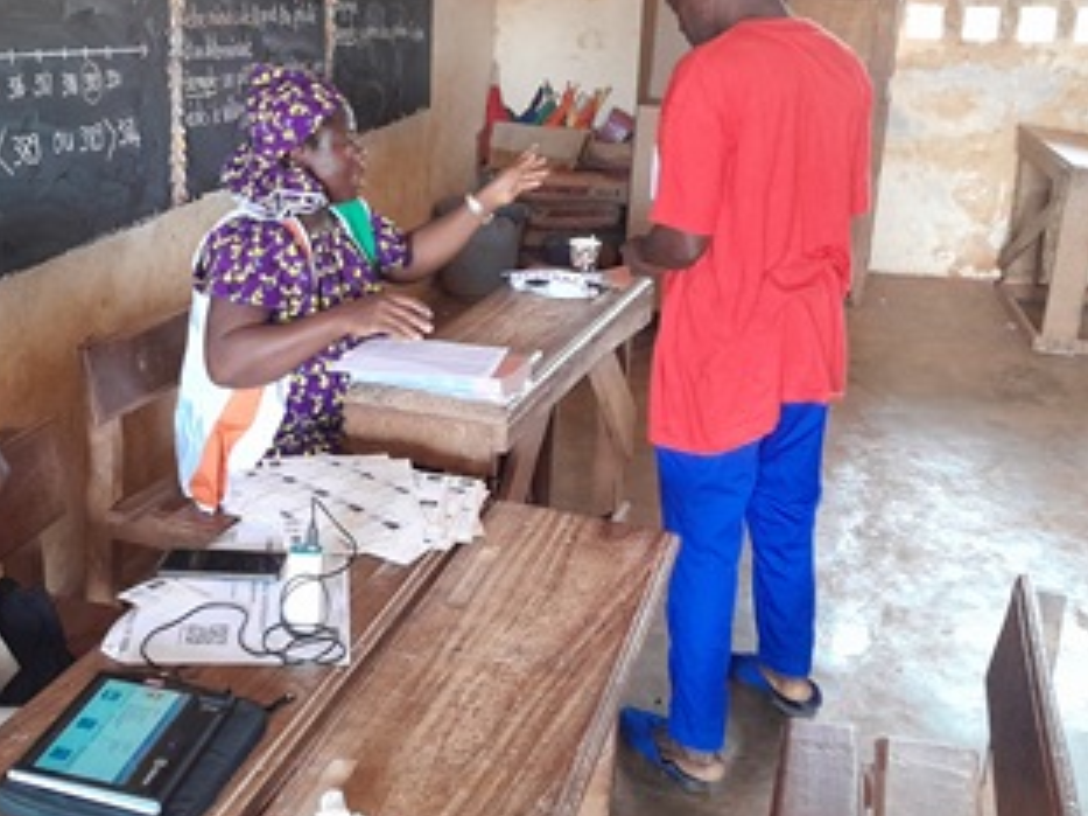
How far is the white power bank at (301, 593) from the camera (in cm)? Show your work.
Endpoints: (304, 543), (304, 633)
Real size: about 11.4 cm
Apparent size = 633 - 543 = 90 px
Focal length: about 1400 px
Distance = focal length * real size / apparent size = 1400 * 11.4 / 90 = 177.3 cm
